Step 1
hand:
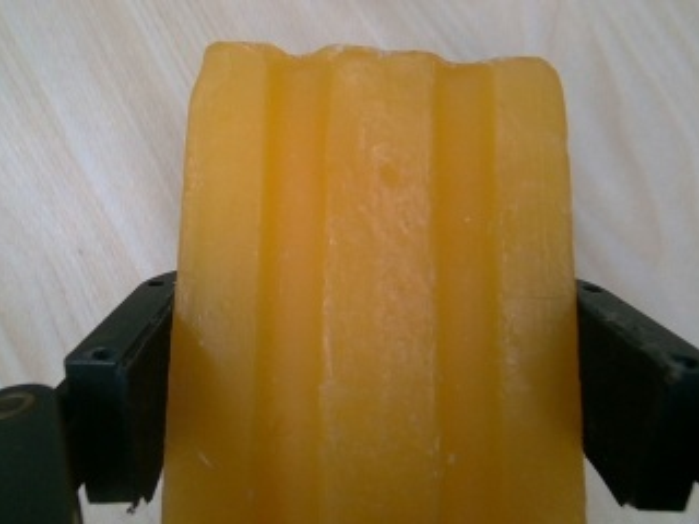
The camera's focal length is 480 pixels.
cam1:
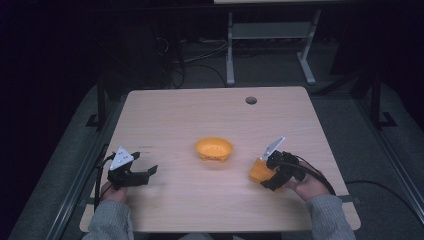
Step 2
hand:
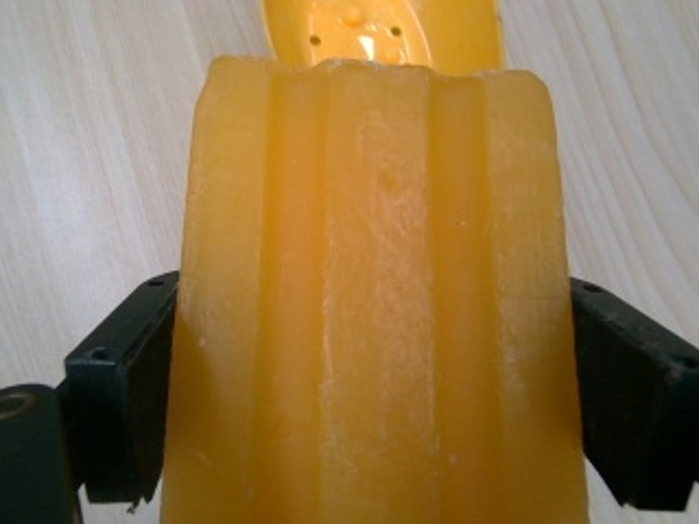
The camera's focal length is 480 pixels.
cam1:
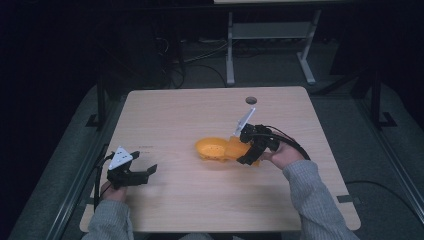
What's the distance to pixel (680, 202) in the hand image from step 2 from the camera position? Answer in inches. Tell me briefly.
Estimated at 9 inches.
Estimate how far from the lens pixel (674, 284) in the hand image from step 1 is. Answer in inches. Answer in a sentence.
The camera is 6 inches from pixel (674, 284) in the hand image from step 1.
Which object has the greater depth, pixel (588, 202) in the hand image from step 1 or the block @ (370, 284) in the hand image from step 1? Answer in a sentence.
Pixel (588, 202) in the hand image from step 1 is farther.
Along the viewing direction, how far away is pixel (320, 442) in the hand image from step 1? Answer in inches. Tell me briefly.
About 3 inches.
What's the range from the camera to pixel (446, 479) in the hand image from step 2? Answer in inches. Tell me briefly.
Roughly 3 inches.
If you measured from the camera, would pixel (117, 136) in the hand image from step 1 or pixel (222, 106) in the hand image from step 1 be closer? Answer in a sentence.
The nearer one is pixel (222, 106) in the hand image from step 1.
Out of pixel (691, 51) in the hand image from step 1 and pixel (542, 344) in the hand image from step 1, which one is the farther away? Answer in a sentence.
That's pixel (691, 51) in the hand image from step 1.
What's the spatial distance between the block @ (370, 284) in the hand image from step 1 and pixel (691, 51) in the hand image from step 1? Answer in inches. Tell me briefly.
Roughly 6 inches in a straight line.
